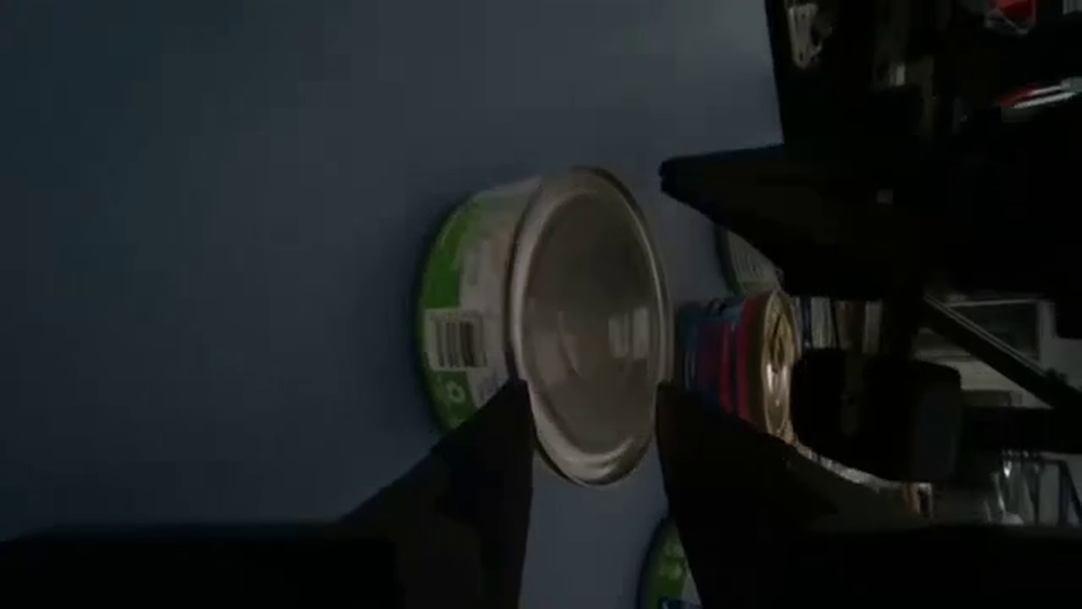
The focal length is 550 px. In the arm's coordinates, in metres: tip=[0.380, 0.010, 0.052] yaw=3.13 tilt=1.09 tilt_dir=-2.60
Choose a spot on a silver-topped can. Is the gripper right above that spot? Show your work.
Silver-topped can: pixel (545, 322)
Going straight down, the gripper lands at: (395, 401)
Offset right in the picture ≈ 0.018 m
Offset up in the picture ≈ 0.019 m
Picture right, in the arm's axes = (cos(yaw), sin(yaw)) = (cos(3.13), sin(3.13)) = (-1.000, 0.012)
Picture up, in the arm's axes = (-sin(yaw), cos(yaw)) = (-0.012, -1.000)
Move = offset right * picture right + offset up * picture up = 0.018 * (-1.000, 0.012) + 0.019 * (-0.012, -1.000) = (-0.018, -0.019) m
New position = tip + move = (0.380, 0.010) + (-0.018, -0.019) = (0.362, -0.009) m
Distance to move = sqrt((-0.018)^2 + (-0.019)^2) = 0.026 m
Lined up (within 0.02 m)? 0.026 >= 0.02, so no
